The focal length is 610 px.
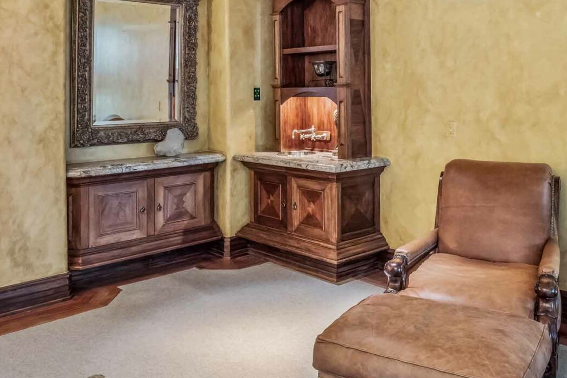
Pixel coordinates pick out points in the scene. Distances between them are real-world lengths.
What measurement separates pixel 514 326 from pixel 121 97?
145 inches

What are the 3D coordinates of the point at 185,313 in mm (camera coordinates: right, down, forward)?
(-615, 779, 4281)

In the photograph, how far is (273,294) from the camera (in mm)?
4575

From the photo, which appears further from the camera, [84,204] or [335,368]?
[84,204]

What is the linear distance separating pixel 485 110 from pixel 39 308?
131 inches

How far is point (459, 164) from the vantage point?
3.82m

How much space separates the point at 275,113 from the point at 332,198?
4.11ft

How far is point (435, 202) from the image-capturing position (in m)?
4.61

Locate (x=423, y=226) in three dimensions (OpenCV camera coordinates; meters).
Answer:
(1.08, 0.27, 4.71)

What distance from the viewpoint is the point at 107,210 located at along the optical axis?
4.90 meters

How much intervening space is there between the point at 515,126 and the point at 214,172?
2.69 metres

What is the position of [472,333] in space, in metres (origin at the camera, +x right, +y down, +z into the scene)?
(0.75, 0.55, 2.46)

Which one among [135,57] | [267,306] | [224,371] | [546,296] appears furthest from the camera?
[135,57]

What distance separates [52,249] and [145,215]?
2.49ft

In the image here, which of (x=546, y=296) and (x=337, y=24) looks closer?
(x=546, y=296)

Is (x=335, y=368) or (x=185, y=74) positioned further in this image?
(x=185, y=74)

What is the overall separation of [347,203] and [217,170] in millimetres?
1336

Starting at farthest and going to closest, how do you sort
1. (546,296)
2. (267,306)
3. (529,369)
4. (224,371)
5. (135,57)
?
(135,57)
(267,306)
(224,371)
(546,296)
(529,369)

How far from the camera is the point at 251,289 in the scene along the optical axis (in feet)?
15.4

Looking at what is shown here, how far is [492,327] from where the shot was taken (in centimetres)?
250

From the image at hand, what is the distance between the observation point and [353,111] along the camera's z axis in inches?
191

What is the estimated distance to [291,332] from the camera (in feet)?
12.7

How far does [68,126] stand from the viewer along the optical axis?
16.1ft
